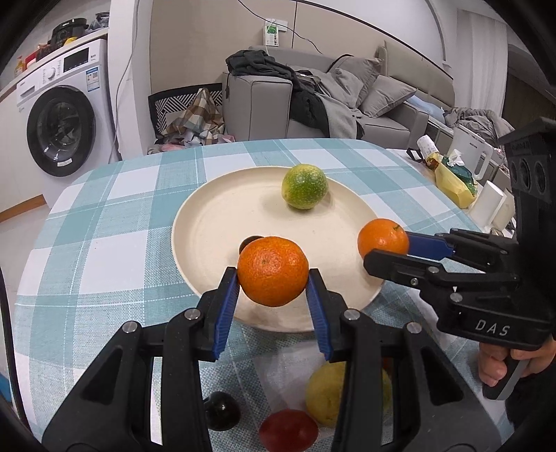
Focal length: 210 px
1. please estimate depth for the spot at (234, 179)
Around 24 centimetres.
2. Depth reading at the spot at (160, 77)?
Around 103 centimetres.
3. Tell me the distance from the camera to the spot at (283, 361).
Around 12 centimetres.
